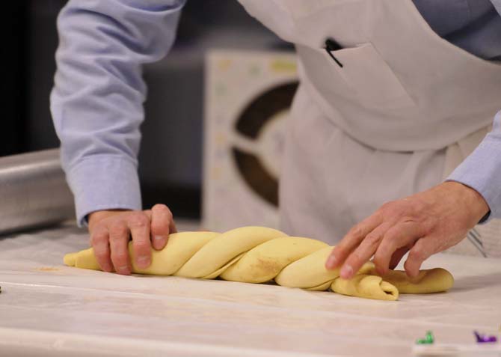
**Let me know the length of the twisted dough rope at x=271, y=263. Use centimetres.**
Roughly 44.0 centimetres.

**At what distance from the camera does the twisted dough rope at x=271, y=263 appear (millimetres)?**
I'd say 1539 millimetres.

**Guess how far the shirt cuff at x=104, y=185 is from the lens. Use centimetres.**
172.0 centimetres.

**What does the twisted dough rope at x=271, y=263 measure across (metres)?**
I'd say 0.058 metres.

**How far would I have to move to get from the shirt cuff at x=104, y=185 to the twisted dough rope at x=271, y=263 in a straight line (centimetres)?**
28.8 centimetres or so.

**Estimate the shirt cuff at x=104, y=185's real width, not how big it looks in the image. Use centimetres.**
It measures about 8.6 centimetres.

